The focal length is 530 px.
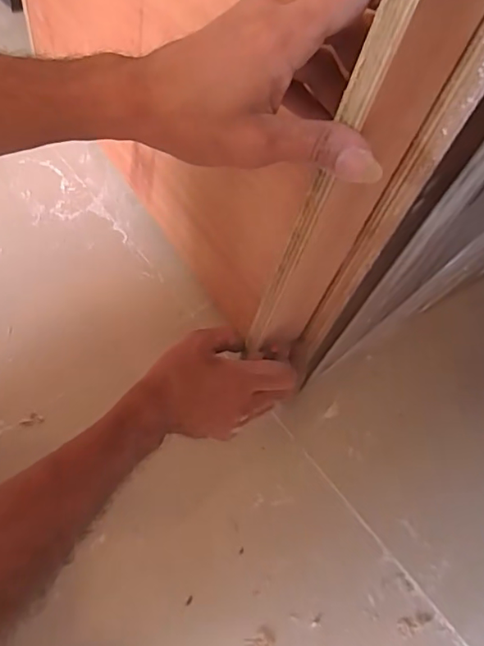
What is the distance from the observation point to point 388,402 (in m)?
0.668

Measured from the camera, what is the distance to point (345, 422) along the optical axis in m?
0.650

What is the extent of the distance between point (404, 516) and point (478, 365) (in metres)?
0.209

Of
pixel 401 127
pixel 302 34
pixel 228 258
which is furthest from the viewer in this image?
pixel 228 258

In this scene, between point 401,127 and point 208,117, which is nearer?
point 208,117

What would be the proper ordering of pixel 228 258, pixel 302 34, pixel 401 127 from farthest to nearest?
pixel 228 258
pixel 401 127
pixel 302 34

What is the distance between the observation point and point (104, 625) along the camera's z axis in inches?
20.13

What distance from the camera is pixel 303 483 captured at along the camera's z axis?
0.609 metres

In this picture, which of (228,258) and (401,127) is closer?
(401,127)

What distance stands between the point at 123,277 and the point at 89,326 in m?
0.084

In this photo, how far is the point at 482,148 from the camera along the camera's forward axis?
1.058 ft

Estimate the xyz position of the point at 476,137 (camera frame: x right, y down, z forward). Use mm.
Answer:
(127, -107, 304)

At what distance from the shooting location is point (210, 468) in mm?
584

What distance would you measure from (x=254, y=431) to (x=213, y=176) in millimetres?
286

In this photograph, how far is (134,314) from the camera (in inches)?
25.94

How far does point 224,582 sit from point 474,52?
0.489 metres

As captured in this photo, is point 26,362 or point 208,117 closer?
point 208,117

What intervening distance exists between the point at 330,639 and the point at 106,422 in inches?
11.73

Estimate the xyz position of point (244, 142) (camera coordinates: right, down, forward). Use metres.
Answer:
(-0.001, -0.094, 0.259)

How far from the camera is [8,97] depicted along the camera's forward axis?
23.8 centimetres

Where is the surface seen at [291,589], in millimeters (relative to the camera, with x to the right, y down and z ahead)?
(39, 247, 557)

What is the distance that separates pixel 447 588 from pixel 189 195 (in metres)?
0.473

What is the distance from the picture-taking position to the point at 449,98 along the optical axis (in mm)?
277
